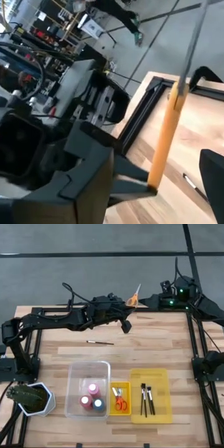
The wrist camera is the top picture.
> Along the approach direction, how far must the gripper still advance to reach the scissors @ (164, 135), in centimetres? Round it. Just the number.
2
